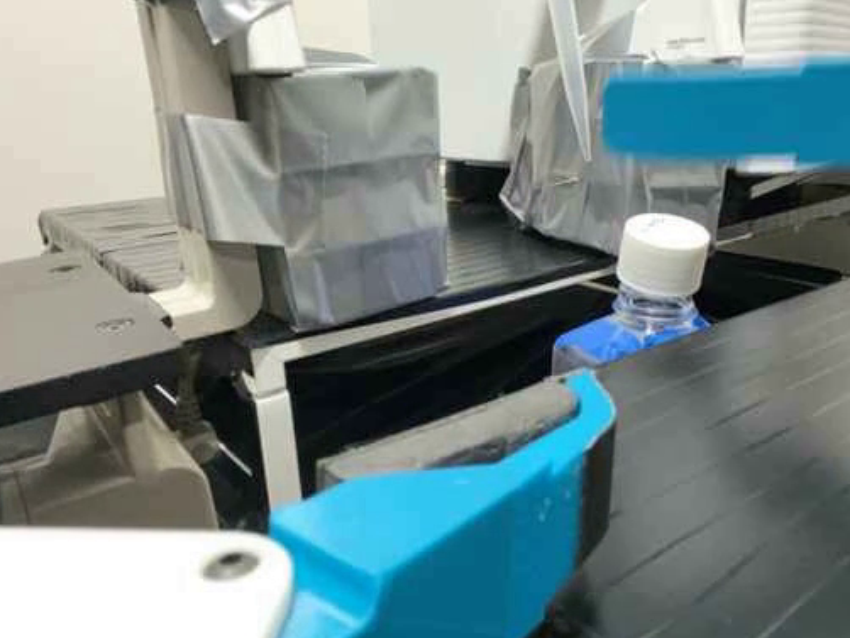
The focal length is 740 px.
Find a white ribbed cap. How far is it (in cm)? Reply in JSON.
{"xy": [664, 247], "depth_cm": 32.7}
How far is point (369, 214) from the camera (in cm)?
33.4
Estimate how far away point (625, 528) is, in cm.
18.2
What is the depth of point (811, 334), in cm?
31.2
